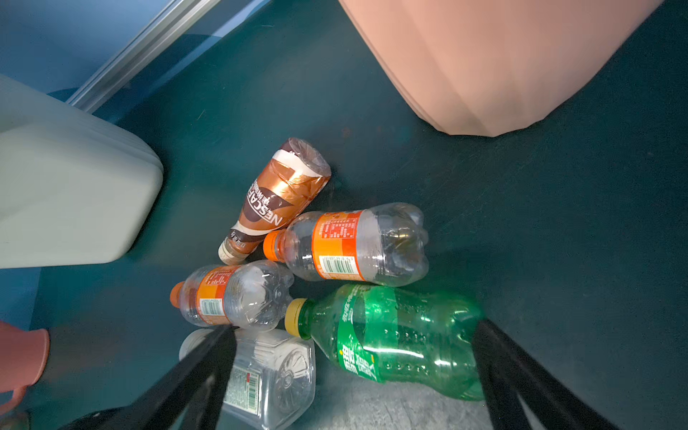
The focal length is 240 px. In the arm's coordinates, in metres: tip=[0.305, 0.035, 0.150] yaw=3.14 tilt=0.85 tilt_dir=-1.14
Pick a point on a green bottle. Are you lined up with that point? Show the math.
Green bottle: pixel (402, 335)
Spot straight below the gripper: (394, 309)
Error right in the picture ≈ 0.004 m
Error up in the picture ≈ -0.015 m
Picture right, in the arm's axes = (cos(yaw), sin(yaw)) = (cos(3.14), sin(3.14)) = (-1.000, 0.002)
Picture up, in the arm's axes = (-sin(yaw), cos(yaw)) = (-0.002, -1.000)
Move = error right · picture right + error up · picture up = 0.004 · (-1.000, 0.002) + (-0.015) · (-0.002, -1.000) = (-0.004, 0.015) m
New position = tip + move = (0.305, 0.035) + (-0.004, 0.015) = (0.301, 0.050) m
Distance to move = √((-0.004)² + 0.015²) = 0.016 m
Lined up (within 0.02 m)? 0.016 < 0.02, so yes
